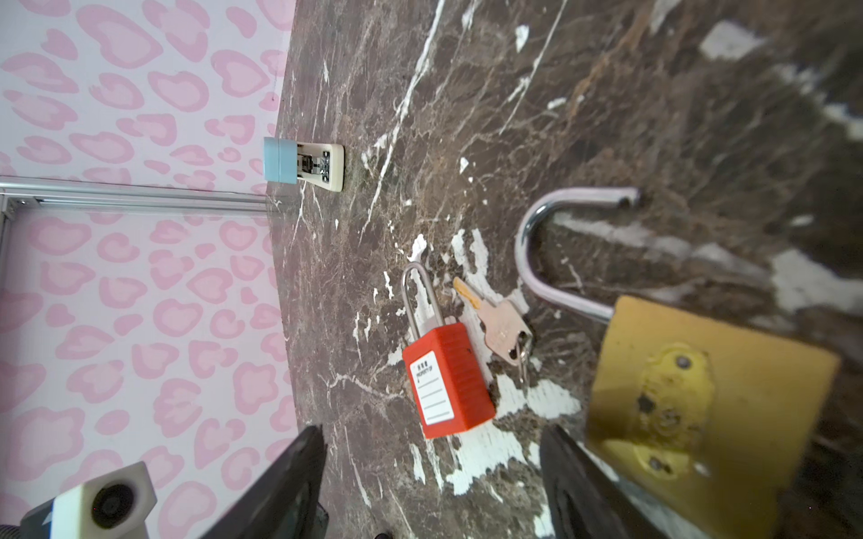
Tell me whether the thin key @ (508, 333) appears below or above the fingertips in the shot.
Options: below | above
above

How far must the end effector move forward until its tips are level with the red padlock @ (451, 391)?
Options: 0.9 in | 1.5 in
1.5 in

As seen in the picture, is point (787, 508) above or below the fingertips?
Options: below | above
below

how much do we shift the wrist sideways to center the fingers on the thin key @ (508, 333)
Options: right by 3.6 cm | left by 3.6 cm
right by 3.6 cm

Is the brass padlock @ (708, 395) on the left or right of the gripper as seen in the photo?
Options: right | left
right

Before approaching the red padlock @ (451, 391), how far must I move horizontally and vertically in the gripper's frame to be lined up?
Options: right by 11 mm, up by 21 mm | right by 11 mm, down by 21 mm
right by 11 mm, down by 21 mm

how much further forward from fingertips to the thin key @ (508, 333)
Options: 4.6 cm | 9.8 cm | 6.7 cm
4.6 cm

